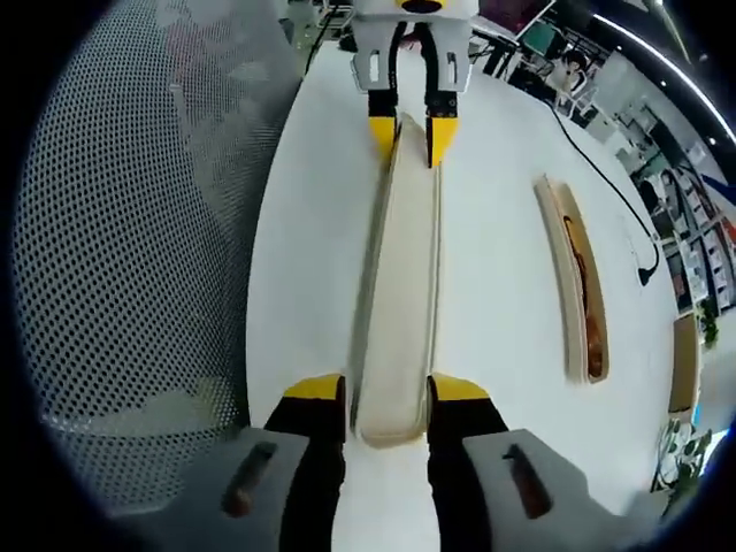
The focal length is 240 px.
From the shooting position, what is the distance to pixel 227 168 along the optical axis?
0.515 ft

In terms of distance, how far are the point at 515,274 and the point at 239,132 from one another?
270mm

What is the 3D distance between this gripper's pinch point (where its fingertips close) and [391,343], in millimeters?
16

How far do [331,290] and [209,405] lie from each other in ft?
0.36

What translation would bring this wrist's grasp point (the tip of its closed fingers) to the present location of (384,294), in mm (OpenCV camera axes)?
(-8, -41, 14)

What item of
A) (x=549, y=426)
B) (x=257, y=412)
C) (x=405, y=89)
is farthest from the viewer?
(x=405, y=89)

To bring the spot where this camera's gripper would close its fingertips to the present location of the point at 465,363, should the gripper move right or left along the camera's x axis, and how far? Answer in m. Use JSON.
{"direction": "right", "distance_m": 0.045}

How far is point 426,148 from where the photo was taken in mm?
200

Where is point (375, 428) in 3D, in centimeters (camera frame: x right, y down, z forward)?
(-0.2, 8.9, 11.5)

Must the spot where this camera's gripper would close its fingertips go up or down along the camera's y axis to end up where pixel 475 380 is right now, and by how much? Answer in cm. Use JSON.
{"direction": "down", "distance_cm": 1.9}

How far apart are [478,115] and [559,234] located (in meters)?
0.21

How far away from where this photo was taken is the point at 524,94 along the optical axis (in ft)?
1.42

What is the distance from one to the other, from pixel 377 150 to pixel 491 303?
16.3 cm

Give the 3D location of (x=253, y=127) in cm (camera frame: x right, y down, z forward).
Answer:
(-12.0, -13.6, 18.1)

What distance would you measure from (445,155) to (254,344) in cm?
23.3

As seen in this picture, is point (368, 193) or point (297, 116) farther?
point (297, 116)

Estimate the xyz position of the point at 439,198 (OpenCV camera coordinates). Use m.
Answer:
(0.049, -0.058, 0.188)

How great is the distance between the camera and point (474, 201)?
20.3 centimetres

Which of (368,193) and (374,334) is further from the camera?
(368,193)

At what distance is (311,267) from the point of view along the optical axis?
5.94 inches

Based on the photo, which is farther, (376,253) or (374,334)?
(376,253)

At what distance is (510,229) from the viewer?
0.660 feet

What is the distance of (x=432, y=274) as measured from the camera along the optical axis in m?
0.16

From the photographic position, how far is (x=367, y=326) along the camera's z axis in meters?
0.14

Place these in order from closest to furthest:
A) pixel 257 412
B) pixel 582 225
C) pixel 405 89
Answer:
pixel 257 412, pixel 582 225, pixel 405 89

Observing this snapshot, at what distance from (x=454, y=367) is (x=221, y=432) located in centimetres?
15.5

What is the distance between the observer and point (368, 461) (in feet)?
0.36
